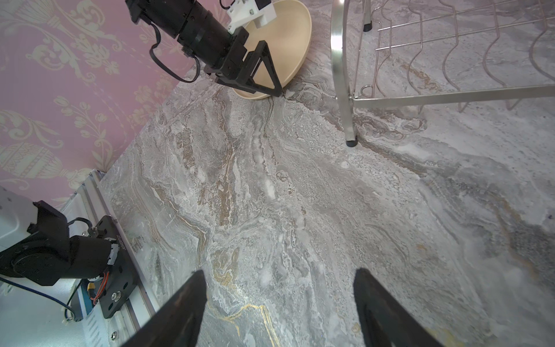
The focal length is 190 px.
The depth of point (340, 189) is 10.2 in.
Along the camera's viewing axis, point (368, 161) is 10.2 in out.
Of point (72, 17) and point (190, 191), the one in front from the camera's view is point (190, 191).
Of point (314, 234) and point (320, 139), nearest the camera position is point (314, 234).
